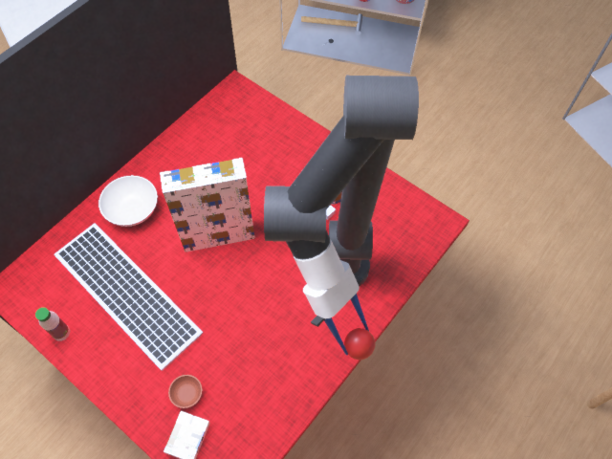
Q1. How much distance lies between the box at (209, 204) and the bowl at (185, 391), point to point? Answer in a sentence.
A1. The Euclidean distance from the box at (209, 204) to the bowl at (185, 391) measures 44 cm.

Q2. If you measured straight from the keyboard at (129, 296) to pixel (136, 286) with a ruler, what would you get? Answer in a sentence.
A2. The distance separating the keyboard at (129, 296) and pixel (136, 286) is roughly 3 cm.

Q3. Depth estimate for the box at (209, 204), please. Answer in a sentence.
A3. The distance between the lens and the box at (209, 204) is 144 cm.

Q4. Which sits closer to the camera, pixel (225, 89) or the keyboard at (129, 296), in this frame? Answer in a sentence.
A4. In this photo, of pixel (225, 89) and the keyboard at (129, 296), the one closer to the camera is the keyboard at (129, 296).

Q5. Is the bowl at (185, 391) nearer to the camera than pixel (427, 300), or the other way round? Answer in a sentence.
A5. Comparing pixel (427, 300) with the bowl at (185, 391), the nearer to the camera is the bowl at (185, 391).

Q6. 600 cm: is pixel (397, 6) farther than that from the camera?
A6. Nope

